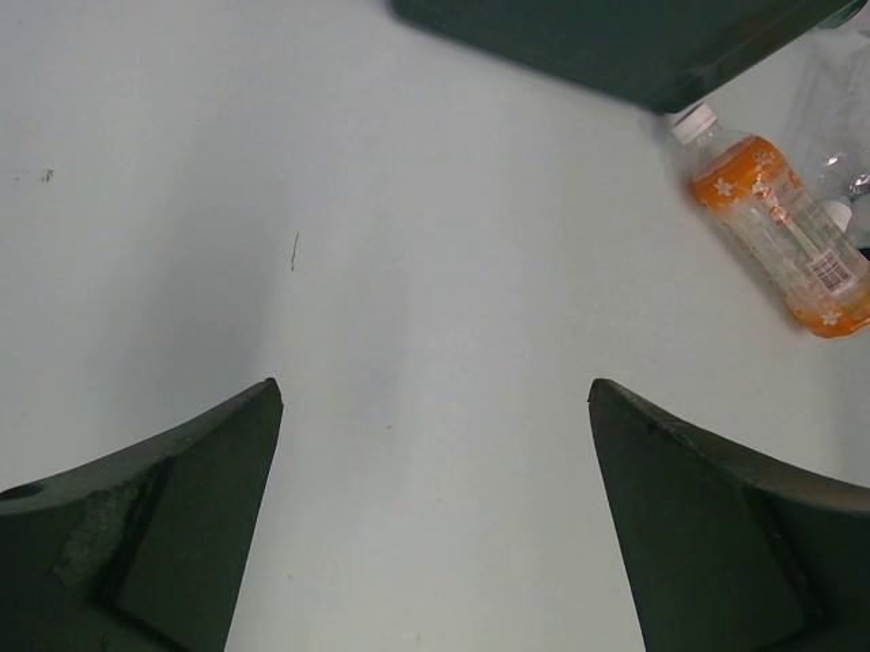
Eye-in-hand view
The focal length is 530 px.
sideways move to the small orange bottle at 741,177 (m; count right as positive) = 0.23
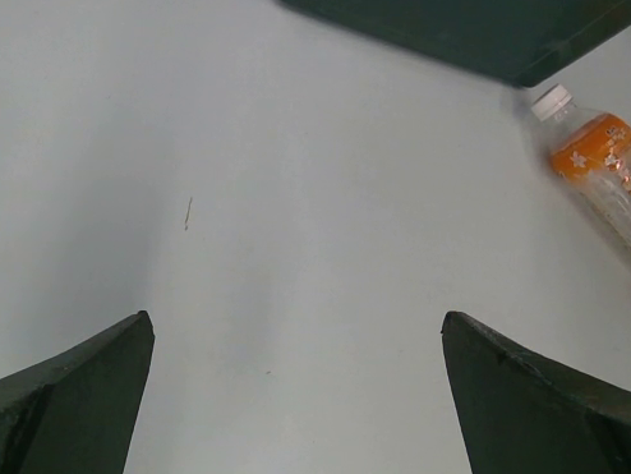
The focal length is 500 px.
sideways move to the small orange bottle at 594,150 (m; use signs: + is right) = 0.25
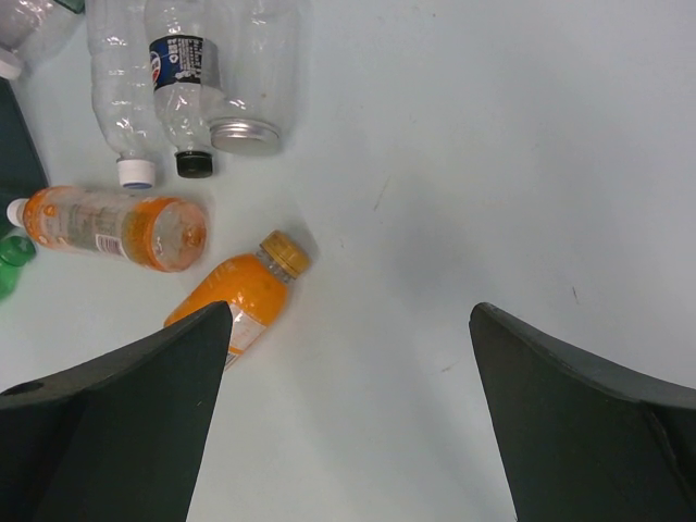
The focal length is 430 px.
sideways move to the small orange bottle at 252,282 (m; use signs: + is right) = -0.07
